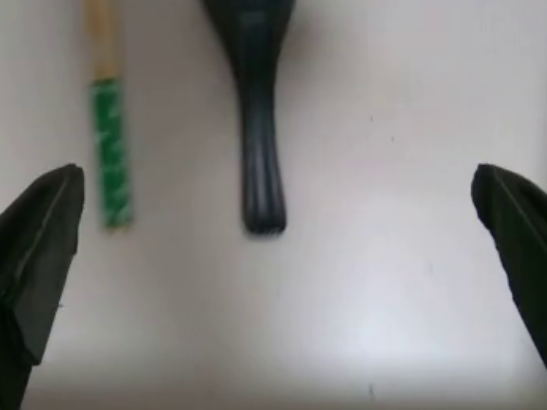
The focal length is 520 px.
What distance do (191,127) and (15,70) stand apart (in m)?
0.097

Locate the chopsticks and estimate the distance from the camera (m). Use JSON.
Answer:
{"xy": [105, 65], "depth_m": 0.267}

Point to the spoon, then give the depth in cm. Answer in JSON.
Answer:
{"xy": [249, 65], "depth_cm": 26.0}

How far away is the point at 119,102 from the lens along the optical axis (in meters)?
0.271

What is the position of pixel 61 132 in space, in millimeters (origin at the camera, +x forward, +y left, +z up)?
(274, 116, 40)

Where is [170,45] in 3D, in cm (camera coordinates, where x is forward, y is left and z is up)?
(27.1, 5.5, 8.6)

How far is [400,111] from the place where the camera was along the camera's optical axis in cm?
26.2

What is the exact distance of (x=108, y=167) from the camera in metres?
0.270

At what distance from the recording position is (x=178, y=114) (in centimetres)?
27.7

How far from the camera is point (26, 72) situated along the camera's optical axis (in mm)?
263

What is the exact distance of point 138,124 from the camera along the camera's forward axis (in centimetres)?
27.5

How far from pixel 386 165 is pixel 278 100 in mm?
66

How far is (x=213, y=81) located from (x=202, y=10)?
3.7 centimetres

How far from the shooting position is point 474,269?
271 millimetres

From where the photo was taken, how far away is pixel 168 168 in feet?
0.906
